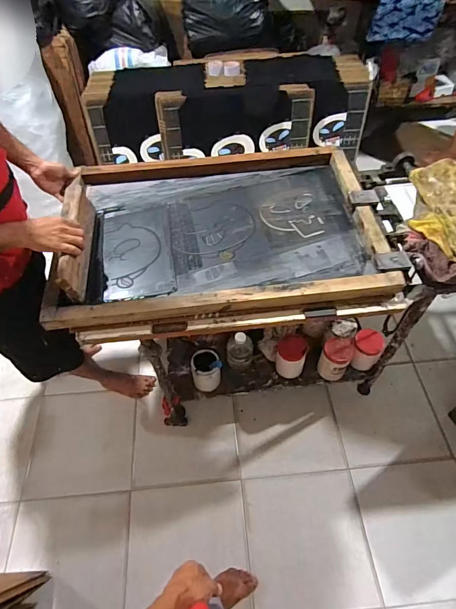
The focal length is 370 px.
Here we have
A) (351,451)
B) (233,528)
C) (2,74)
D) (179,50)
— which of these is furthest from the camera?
(179,50)

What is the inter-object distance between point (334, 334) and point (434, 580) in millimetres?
842

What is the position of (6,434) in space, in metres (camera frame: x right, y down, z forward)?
(-0.899, 0.527, 1.508)

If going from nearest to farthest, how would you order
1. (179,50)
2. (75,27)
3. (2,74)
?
(2,74) → (75,27) → (179,50)

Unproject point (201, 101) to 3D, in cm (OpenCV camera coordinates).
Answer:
(-14.2, -108.4, 198.2)

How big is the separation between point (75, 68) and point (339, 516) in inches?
100.61

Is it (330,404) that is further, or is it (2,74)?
(330,404)

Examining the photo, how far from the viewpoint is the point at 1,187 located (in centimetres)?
85.2

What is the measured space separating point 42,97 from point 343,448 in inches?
82.79

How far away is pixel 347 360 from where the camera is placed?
128.4cm

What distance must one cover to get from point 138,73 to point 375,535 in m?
2.351

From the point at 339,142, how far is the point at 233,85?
0.700m

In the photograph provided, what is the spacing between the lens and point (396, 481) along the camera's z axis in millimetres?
1375

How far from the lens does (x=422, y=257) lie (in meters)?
0.943

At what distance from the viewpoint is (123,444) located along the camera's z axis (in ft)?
4.774

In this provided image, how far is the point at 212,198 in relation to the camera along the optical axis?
3.766 ft

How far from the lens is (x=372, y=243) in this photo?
3.212 feet

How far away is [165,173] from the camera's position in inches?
46.98

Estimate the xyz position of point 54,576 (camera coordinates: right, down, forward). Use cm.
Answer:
(-56.5, 88.3, 120.4)

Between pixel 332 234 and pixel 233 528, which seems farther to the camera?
pixel 233 528

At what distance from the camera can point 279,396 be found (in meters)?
1.533

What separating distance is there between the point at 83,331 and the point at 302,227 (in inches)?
25.73

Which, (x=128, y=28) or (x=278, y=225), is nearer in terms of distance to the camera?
(x=278, y=225)
